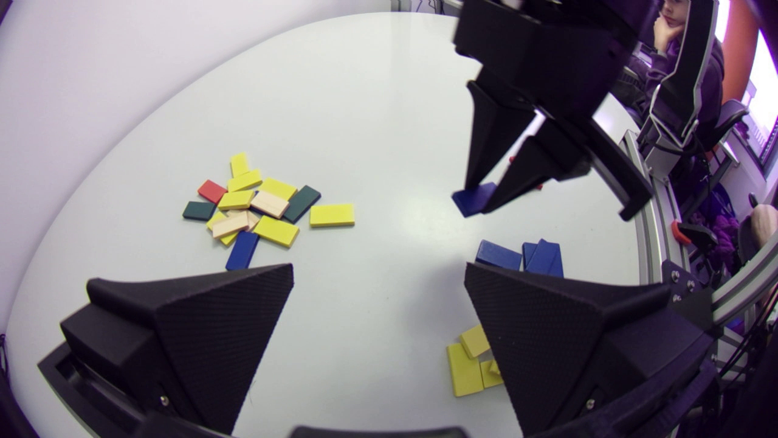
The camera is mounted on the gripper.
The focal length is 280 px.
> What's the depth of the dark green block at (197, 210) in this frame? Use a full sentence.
The depth of the dark green block at (197, 210) is 0.260 metres.
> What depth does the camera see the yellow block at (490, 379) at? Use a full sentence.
The distance between the lens and the yellow block at (490, 379) is 0.160 metres.
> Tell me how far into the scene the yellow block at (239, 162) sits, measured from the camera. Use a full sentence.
The depth of the yellow block at (239, 162) is 0.306 metres.
